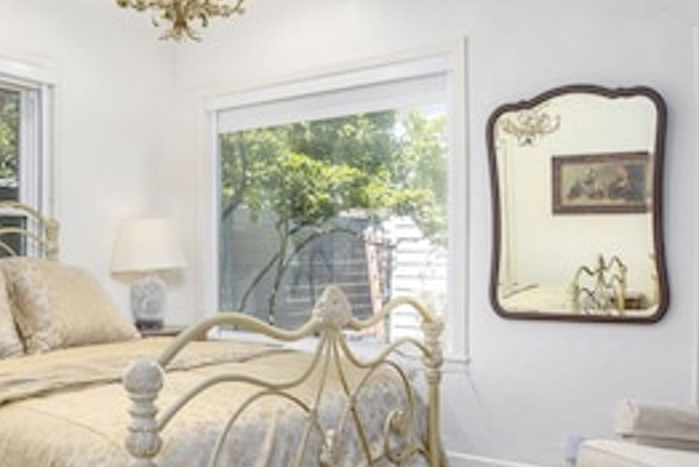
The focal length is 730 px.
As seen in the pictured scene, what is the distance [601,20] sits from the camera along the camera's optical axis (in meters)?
3.70

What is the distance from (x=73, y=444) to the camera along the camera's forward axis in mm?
1488

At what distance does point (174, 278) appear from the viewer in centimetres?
472

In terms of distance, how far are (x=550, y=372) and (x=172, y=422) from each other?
247 cm

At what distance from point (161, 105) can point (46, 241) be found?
4.32 ft

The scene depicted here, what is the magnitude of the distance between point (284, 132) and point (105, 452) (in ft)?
10.8

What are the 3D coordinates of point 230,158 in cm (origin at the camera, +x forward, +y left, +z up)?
(473, 80, 48)

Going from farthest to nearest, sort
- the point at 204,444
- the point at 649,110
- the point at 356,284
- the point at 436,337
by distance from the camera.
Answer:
1. the point at 356,284
2. the point at 649,110
3. the point at 436,337
4. the point at 204,444

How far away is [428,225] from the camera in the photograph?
4.15 m

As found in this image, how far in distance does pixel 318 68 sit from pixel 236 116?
676mm

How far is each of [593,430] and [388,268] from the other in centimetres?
133

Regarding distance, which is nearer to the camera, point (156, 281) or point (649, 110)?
point (649, 110)

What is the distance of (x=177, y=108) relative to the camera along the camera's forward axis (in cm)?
485

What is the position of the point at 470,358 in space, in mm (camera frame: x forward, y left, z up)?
(3877, -578, -650)

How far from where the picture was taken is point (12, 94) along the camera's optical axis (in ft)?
12.9

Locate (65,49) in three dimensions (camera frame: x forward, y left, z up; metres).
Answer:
(4.11, 1.67, 1.07)

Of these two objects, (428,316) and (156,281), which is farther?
(156,281)

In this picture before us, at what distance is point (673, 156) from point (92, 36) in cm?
314

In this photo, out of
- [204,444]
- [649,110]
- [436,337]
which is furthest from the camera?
[649,110]

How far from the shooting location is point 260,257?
4651 millimetres

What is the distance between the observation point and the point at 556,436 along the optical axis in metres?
3.67

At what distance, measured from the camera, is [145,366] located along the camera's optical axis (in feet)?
4.39

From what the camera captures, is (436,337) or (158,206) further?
(158,206)
